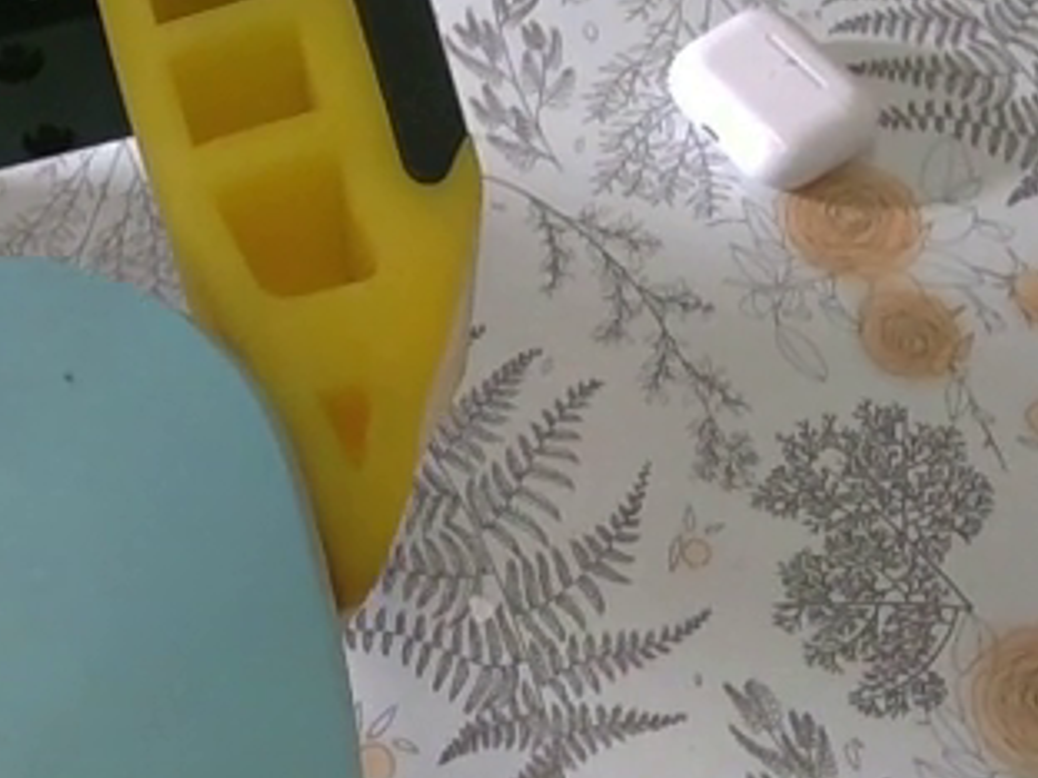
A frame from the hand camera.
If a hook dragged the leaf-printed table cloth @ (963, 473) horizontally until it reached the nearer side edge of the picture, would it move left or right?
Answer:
right
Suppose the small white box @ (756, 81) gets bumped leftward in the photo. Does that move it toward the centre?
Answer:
yes
